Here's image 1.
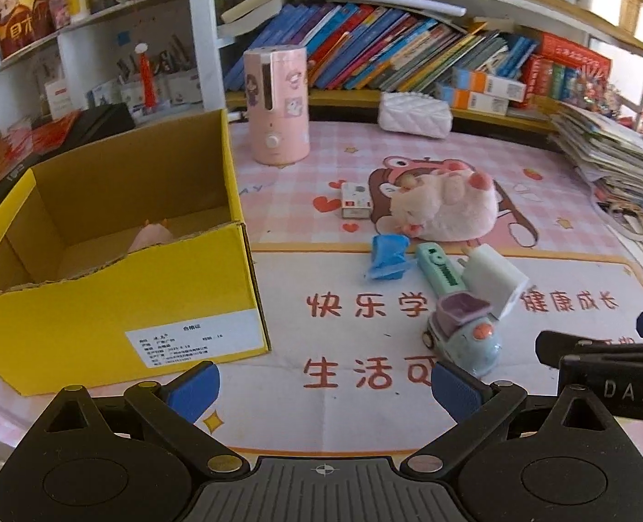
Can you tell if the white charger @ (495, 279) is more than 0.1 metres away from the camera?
Yes
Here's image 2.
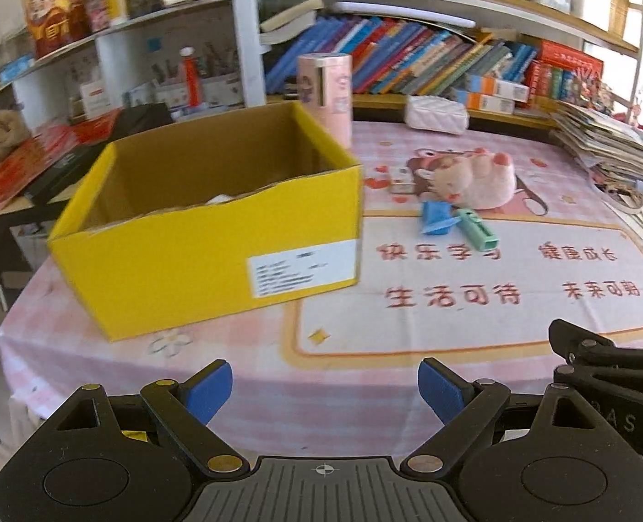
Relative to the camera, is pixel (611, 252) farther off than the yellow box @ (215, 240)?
Yes
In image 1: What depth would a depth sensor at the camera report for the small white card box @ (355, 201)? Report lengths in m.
0.363 metres
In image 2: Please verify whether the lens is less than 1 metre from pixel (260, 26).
Yes
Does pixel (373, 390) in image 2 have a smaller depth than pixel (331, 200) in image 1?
Yes
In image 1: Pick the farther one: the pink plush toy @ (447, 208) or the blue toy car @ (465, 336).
The pink plush toy
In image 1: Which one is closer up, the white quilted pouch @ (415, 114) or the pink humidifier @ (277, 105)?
The pink humidifier
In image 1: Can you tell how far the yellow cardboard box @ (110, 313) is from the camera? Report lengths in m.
0.171 metres
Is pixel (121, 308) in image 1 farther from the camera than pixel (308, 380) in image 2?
No
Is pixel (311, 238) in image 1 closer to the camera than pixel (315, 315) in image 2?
No
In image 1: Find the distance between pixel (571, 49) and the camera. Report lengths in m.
0.498 metres
